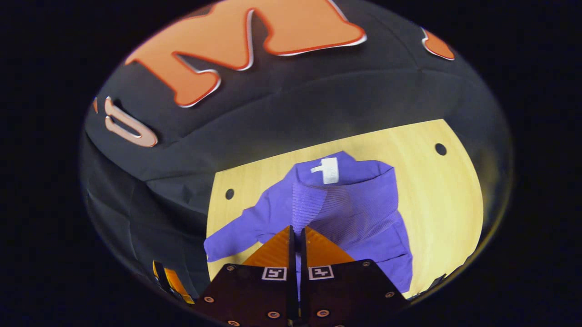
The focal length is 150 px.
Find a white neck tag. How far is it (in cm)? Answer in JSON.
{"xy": [328, 169], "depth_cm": 45.2}
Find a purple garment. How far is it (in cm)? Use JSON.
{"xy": [359, 217], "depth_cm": 30.3}
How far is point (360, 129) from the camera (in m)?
0.430
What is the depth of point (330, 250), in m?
0.090
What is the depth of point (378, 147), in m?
0.429
